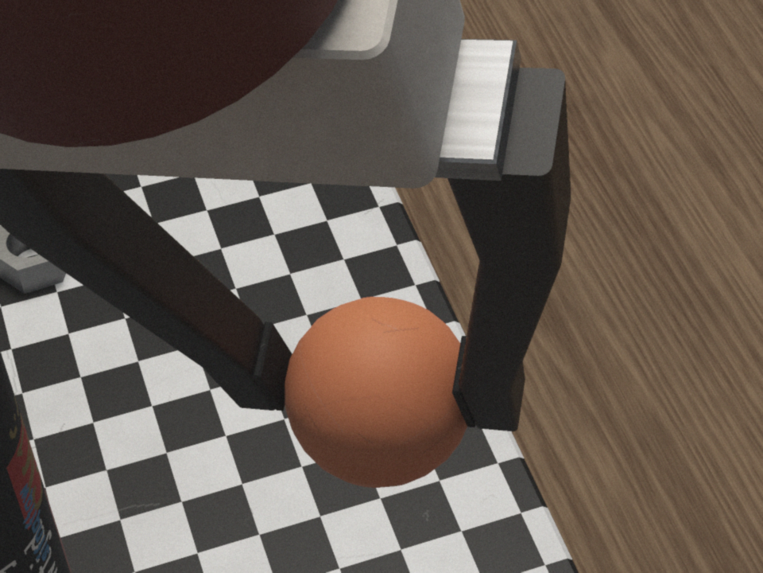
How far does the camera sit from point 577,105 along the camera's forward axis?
61.45 inches

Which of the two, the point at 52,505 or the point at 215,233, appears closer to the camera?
the point at 52,505

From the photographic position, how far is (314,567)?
21.39 inches

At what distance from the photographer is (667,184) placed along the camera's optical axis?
4.897ft

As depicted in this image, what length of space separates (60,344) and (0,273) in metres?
0.041

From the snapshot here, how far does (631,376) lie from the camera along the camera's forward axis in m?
1.355

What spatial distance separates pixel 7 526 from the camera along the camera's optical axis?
474 mm

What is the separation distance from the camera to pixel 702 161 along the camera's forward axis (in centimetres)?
150.9

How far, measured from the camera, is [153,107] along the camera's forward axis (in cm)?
21.3

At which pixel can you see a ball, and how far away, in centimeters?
(375, 392), 35.6 centimeters

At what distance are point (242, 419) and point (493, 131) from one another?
342mm

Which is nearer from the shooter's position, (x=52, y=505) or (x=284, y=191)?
(x=52, y=505)

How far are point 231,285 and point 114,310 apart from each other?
0.044 meters

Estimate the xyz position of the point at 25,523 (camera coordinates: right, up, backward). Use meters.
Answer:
(-0.103, -0.068, -0.482)

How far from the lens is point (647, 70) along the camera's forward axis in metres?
1.589

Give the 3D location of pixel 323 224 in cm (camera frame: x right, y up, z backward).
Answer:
(-2.2, 2.4, -64.1)

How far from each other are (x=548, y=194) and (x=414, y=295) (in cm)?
35.6

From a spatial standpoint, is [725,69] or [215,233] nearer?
[215,233]
